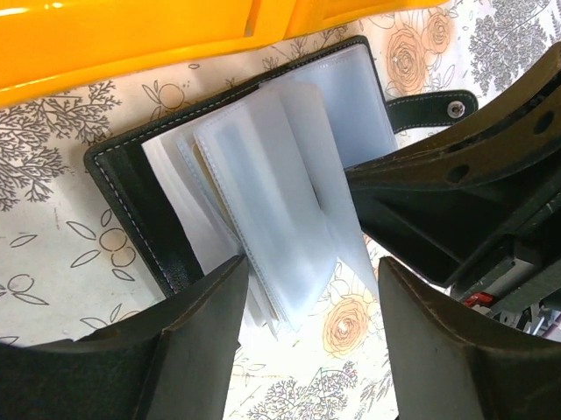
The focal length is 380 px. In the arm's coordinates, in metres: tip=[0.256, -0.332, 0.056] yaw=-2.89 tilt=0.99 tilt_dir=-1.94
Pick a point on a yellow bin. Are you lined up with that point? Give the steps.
Yellow bin: pixel (29, 47)
Where the gripper would land if lowered straight down: (292, 255)
Offset right in the image ≈ -0.085 m
Offset up in the image ≈ 0.066 m
Image right, in the arm's axes = (cos(yaw), sin(yaw)) = (cos(-2.89), sin(-2.89)) = (-0.969, -0.249)
Image up, in the arm's axes = (-sin(yaw), cos(yaw)) = (0.249, -0.969)
Move = offset right × image right + offset up × image up = -0.085 × (-0.969, -0.249) + 0.066 × (0.249, -0.969) = (0.099, -0.043) m
New position = tip + move = (0.256, -0.332) + (0.099, -0.043) = (0.355, -0.375) m
Distance to move = √(0.099² + (-0.043)²) = 0.108 m
Lined up (within 0.02 m)? 0.108 ≥ 0.02, so no
